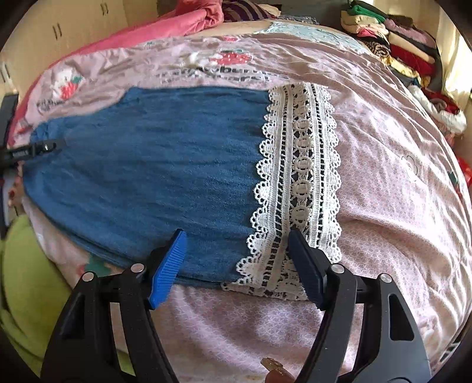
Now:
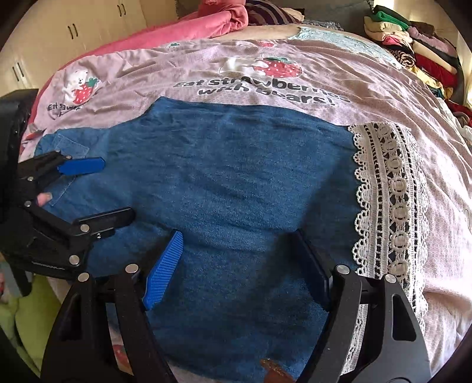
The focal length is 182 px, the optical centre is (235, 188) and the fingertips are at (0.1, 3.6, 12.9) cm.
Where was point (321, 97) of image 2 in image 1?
[258, 76]
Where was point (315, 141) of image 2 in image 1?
[233, 101]
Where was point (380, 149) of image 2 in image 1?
[291, 102]
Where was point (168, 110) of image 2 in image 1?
[137, 95]
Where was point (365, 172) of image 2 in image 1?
[274, 117]
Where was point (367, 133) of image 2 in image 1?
[284, 92]
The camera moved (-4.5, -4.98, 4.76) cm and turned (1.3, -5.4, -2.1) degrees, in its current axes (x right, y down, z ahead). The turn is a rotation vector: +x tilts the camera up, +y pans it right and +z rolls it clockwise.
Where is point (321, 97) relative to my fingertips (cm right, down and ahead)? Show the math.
In image 1: (258, 76)
Lens distortion: too large to triangulate
Depth by eye ≈ 19.7 cm
Right of the camera ≈ 11.2 cm
Down from the camera ≈ -11.9 cm
From the fingertips = (right, down, depth) − fingertips = (11.2, -11.9, 19.7) − (0.1, 3.6, 12.9) = (11.1, -15.5, 6.8) cm
Is that point where the fingertips would close? no
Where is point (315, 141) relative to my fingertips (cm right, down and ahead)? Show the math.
In image 1: (233, 101)
Lens distortion: too large to triangulate
Depth by eye ≈ 13.1 cm
Right of the camera ≈ 6.3 cm
Down from the camera ≈ -3.7 cm
From the fingertips = (right, down, depth) − fingertips = (6.3, -3.7, 13.1) − (0.1, 3.6, 12.9) = (6.2, -7.3, 0.2) cm
Is that point where the fingertips would close? no
